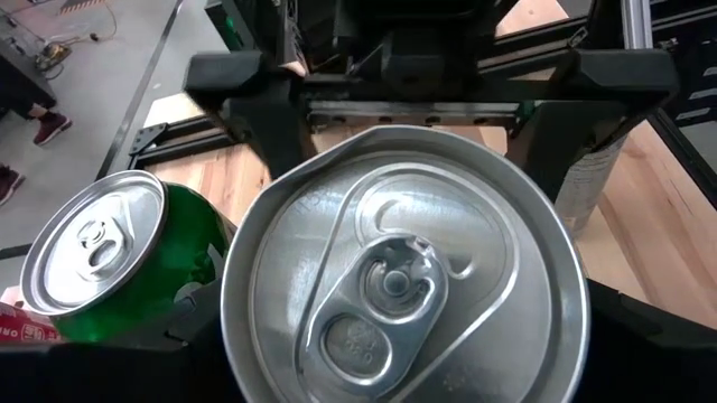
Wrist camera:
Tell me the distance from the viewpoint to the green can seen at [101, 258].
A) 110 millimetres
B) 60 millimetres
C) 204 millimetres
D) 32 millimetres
A

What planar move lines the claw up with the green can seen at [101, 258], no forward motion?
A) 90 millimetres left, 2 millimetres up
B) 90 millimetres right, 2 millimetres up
A

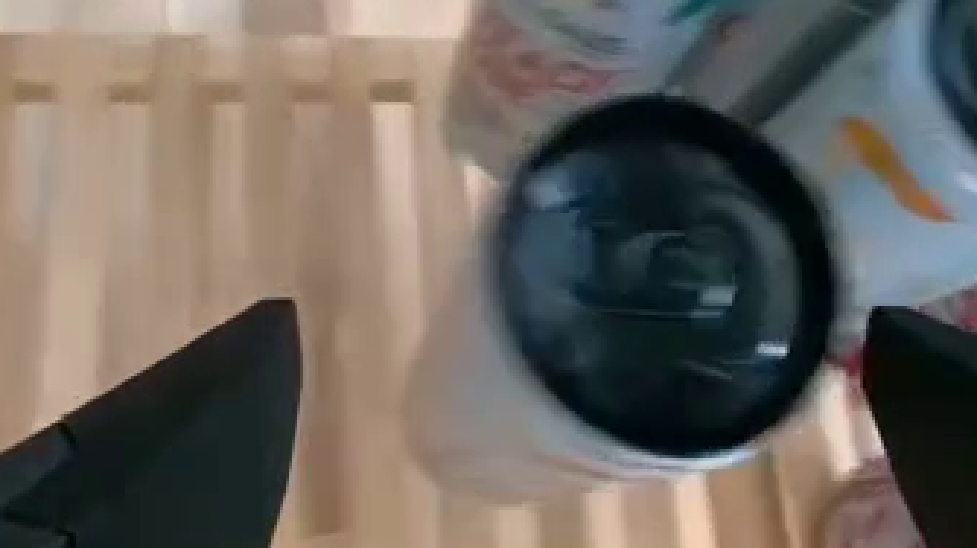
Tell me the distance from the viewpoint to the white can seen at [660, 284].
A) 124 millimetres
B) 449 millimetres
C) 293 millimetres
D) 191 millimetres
A

